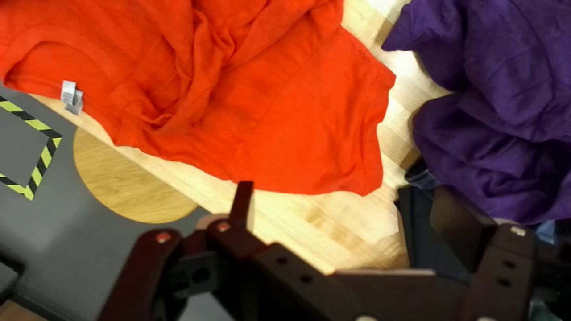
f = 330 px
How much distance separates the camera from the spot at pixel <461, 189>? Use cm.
33.0
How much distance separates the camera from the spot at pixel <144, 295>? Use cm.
8.1
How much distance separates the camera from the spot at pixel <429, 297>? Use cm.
8.6
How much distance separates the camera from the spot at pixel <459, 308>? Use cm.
7.6
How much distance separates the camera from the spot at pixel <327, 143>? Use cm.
37.8
